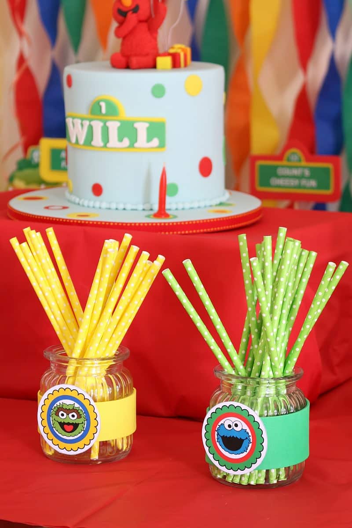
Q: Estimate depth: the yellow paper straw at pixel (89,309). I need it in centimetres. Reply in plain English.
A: Maybe 115.3 cm.
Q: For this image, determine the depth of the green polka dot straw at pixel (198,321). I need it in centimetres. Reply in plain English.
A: 113.7 cm or so.
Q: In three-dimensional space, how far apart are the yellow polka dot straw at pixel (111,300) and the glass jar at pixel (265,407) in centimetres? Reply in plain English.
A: I'd say 16.6 cm.
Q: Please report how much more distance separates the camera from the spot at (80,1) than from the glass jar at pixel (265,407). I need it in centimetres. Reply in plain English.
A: 52.8 cm behind.
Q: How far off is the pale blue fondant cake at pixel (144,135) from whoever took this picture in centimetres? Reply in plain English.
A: The camera is 129.5 cm from the pale blue fondant cake at pixel (144,135).
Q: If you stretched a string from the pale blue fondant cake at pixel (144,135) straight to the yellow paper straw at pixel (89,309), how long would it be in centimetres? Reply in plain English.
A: The distance is about 22.3 cm.
